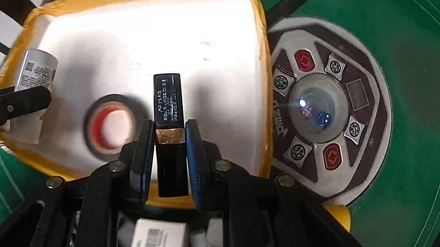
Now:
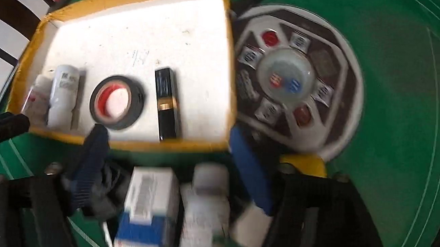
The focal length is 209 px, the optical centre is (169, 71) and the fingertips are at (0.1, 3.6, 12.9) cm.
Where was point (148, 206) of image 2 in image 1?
out of view
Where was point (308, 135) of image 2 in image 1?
[334, 179]
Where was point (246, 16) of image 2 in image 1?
[276, 28]
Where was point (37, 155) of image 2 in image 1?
[24, 182]
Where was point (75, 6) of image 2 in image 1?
[70, 0]
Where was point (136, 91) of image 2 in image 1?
[140, 116]
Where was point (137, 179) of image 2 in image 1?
[142, 233]
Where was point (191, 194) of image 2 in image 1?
out of view
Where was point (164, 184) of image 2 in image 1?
[176, 239]
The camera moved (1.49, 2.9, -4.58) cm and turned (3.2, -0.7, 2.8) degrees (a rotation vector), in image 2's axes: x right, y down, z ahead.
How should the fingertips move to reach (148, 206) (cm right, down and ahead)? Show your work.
Match in image 1: out of view, so can't triangulate
Depth by eye ≈ 13.0 cm
Right of the camera ≈ -1.6 cm
Down from the camera ≈ 10.0 cm
Offset = (right, down, depth) − fingertips = (-1.6, 10.0, 13.0) − (0.1, 3.6, 12.9) = (-1.7, 6.4, 0.1) cm
Between the fingers? no
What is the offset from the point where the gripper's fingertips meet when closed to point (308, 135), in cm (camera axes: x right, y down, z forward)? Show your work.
Match in image 1: (334, 179)
Lens distortion: too large to triangulate
Depth by eye ≈ 15.5 cm
Right of the camera ≈ 12.8 cm
Down from the camera ≈ 6.0 cm
Offset = (right, down, depth) − fingertips = (12.8, 6.0, 15.5) − (0.1, 3.6, 12.9) = (12.7, 2.4, 2.6) cm
Between the fingers? no
